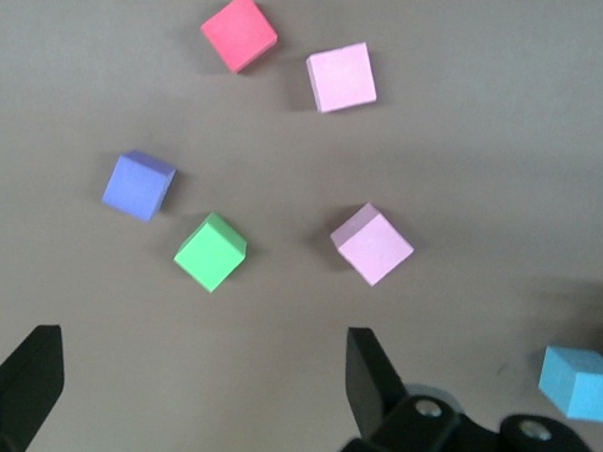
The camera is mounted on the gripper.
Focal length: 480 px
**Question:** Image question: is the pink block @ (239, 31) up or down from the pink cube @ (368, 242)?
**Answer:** up

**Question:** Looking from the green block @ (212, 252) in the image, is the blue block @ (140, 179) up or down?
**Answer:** up

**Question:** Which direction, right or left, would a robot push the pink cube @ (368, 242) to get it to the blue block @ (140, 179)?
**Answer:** left

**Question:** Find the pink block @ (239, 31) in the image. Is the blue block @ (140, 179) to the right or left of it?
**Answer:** left

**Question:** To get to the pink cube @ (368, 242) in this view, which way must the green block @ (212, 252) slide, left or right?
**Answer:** right

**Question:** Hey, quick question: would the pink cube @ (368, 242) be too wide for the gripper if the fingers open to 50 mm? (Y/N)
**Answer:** Y

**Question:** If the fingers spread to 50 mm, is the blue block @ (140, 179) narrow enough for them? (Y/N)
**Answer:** N

